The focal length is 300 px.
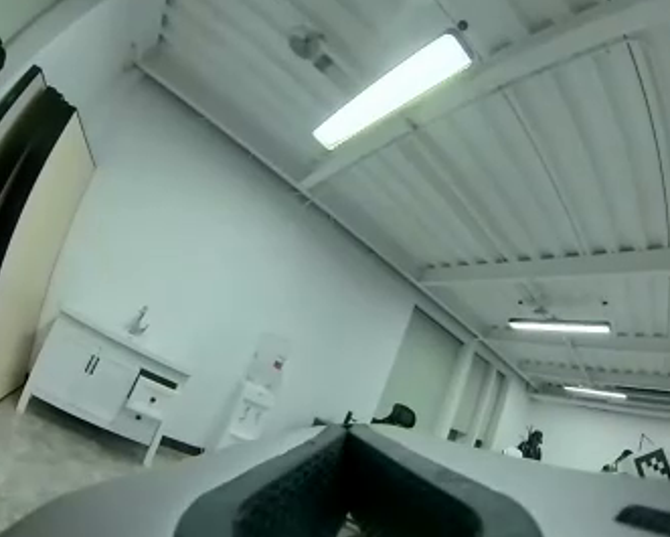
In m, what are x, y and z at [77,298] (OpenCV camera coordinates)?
(-2.076, 0.230, 2.068)

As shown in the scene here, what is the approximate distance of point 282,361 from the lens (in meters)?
2.594

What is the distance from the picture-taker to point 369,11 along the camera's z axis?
148.2cm

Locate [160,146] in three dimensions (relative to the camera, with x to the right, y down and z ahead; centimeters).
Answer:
(-159.5, -111.9, 251.9)

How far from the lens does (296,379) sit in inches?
121.37

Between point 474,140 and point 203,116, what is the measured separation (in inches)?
97.66

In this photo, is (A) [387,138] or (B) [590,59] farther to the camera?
(A) [387,138]

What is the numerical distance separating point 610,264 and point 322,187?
286.2 cm

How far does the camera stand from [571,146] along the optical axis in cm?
161.1

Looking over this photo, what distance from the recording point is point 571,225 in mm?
2158

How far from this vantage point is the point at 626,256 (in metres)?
2.008

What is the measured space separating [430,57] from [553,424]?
20.314 feet

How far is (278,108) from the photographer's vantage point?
2516mm

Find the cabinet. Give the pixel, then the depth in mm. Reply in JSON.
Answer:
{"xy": [100, 363], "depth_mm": 1743}

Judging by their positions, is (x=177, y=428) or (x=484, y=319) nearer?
(x=177, y=428)

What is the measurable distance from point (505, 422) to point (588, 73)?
564.4 cm

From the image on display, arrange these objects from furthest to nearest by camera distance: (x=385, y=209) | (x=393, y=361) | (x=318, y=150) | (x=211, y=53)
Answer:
1. (x=393, y=361)
2. (x=385, y=209)
3. (x=318, y=150)
4. (x=211, y=53)

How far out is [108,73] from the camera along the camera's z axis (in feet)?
6.693
